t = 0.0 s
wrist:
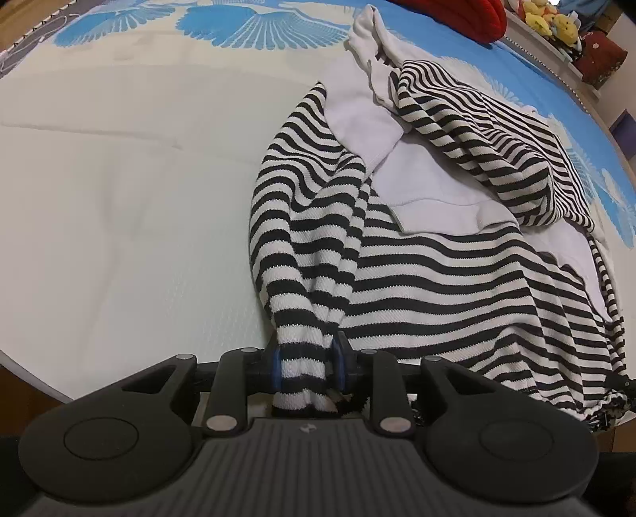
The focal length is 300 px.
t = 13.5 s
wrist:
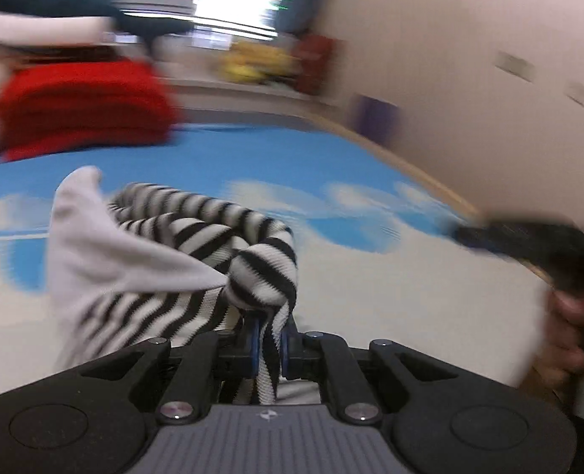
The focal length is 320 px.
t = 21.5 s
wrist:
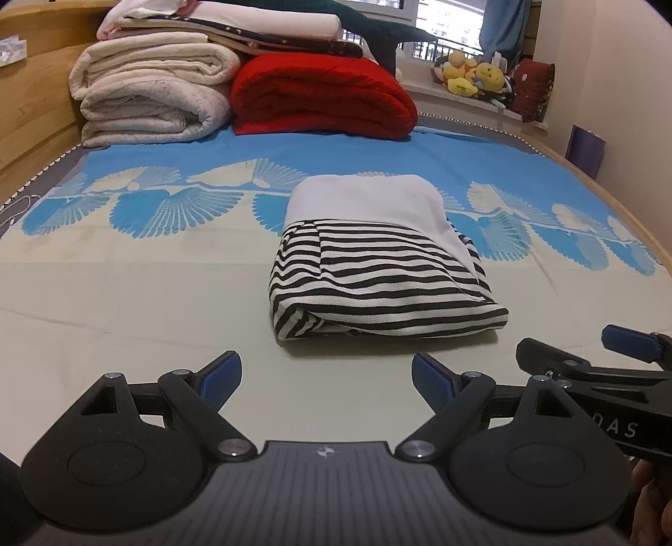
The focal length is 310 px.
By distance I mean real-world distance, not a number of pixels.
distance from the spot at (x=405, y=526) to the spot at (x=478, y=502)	1.4 cm
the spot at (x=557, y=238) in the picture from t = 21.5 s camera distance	55.7 cm
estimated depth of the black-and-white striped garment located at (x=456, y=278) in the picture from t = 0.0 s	19.8 cm
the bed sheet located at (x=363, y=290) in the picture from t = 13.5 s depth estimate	51.7 cm
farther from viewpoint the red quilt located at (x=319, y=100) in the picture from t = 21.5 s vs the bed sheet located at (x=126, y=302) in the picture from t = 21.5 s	The red quilt
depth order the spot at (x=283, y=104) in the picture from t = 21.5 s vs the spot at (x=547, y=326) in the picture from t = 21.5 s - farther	The spot at (x=283, y=104) in the picture from t = 21.5 s
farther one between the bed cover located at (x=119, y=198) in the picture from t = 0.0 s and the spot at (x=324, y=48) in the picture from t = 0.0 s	The spot at (x=324, y=48) in the picture from t = 0.0 s
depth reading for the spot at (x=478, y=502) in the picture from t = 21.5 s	4.1 cm
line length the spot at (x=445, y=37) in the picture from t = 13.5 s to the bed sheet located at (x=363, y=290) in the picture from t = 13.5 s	143.4 cm
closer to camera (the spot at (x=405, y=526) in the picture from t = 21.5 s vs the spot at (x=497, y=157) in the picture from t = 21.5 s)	The spot at (x=405, y=526) in the picture from t = 21.5 s
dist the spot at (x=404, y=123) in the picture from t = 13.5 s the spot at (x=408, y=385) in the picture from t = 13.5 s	168.6 cm
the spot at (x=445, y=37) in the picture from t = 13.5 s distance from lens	119.4 cm
